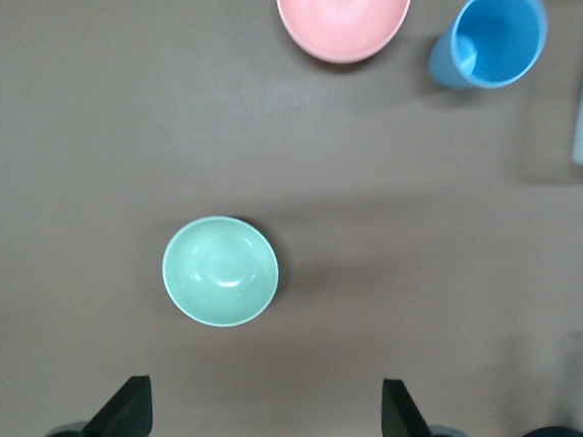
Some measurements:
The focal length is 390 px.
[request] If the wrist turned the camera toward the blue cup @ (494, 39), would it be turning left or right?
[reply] right
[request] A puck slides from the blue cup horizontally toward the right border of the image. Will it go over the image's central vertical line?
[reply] no
